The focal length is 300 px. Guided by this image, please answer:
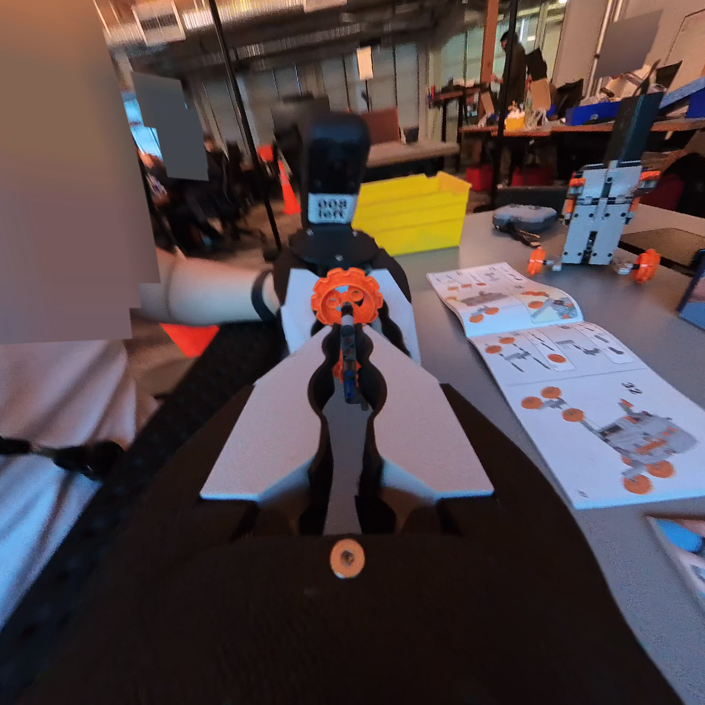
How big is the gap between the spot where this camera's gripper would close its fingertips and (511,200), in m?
0.650

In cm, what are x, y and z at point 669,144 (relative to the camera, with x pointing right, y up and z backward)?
(171.9, 113.0, -160.3)

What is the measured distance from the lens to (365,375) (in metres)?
0.109

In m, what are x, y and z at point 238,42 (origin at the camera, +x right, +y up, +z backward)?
(-1.913, 5.186, -4.946)

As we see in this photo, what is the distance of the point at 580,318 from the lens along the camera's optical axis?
1.038 feet

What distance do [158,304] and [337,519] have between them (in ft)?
1.167

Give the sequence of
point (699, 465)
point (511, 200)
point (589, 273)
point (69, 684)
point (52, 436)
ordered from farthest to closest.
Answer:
point (511, 200), point (589, 273), point (52, 436), point (699, 465), point (69, 684)

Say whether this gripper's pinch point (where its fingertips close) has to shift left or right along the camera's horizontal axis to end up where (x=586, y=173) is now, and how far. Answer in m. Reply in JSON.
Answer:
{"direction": "right", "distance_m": 0.295}

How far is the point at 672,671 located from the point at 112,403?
15.46 inches

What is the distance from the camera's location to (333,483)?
0.212 m

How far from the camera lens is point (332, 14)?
4848mm

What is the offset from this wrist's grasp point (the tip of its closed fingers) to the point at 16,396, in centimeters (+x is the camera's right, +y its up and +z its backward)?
(-23.7, -4.4, -5.7)

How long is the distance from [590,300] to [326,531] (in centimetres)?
38.0

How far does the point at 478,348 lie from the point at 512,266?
0.235 m

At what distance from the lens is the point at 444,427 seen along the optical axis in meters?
0.080

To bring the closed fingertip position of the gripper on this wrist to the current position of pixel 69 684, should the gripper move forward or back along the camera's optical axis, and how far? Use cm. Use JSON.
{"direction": "back", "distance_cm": 11.3}

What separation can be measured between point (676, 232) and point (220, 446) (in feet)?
2.268

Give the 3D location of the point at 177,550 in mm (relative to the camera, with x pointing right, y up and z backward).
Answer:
(-32, -37, -55)

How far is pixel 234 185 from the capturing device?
320.4cm

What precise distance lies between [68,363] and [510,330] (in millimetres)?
418

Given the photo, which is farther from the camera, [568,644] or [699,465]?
[699,465]

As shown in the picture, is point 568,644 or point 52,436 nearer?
point 568,644

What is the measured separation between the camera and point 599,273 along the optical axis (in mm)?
394

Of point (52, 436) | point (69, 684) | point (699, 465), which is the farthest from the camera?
point (52, 436)

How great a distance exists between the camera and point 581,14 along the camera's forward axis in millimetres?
4893

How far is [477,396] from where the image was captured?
257mm

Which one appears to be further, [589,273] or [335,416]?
[589,273]
